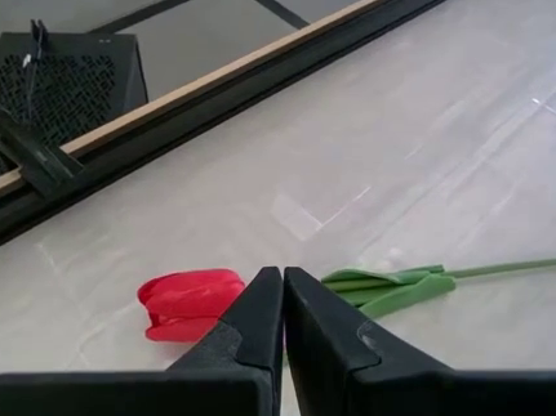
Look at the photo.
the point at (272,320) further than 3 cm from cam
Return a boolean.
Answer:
true
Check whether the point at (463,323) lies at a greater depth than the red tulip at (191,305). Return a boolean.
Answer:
true
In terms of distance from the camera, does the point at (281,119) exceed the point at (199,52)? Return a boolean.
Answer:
false
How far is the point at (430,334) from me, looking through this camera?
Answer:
Roughly 20.7 cm from the viewpoint.
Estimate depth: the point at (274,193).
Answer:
Approximately 24.1 cm.
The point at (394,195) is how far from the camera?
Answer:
Roughly 24.9 cm from the viewpoint.
